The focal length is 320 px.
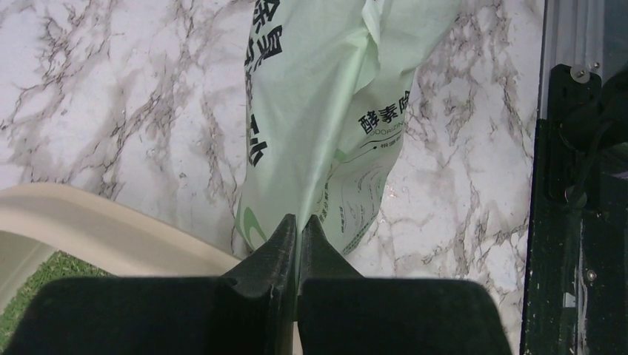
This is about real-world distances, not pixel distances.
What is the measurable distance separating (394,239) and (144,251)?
0.258 m

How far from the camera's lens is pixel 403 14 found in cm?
15.5

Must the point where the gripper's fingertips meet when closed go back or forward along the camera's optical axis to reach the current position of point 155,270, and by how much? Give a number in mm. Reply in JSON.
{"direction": "forward", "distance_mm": 52}

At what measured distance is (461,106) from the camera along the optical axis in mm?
421

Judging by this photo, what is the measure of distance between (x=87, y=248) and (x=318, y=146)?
0.532ft

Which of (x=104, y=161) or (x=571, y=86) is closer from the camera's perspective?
(x=104, y=161)

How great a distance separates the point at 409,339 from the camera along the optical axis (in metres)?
0.030

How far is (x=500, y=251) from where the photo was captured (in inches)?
15.07

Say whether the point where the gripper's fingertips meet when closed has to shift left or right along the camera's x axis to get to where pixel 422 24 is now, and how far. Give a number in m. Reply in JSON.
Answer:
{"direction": "right", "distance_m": 0.060}

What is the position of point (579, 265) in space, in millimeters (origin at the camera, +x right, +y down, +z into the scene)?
(322, 104, 389)

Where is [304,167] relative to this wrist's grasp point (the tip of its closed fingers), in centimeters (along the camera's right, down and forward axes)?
(0.1, -2.5, 0.1)

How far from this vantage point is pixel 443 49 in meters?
0.439

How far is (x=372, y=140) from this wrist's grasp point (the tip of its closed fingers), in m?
0.067

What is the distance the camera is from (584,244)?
1.296 feet

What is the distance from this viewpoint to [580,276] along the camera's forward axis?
0.386 meters

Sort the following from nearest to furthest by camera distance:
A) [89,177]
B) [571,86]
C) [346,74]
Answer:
[346,74] → [89,177] → [571,86]

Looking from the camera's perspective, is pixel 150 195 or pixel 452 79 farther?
pixel 452 79

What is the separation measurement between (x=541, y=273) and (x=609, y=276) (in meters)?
0.088

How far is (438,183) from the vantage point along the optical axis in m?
0.393

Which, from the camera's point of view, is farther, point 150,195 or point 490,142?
point 490,142

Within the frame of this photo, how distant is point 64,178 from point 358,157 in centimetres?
33.5

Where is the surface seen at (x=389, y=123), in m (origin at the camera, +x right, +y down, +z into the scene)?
(0.040, -0.032, 0.180)

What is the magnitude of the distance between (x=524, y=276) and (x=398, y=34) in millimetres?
365

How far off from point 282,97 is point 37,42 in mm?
394

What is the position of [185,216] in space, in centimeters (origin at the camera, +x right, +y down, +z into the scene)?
(-14.3, 3.8, 34.8)

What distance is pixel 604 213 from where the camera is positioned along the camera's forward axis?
1.331 feet

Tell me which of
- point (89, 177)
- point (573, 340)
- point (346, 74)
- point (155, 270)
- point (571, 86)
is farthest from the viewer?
point (571, 86)
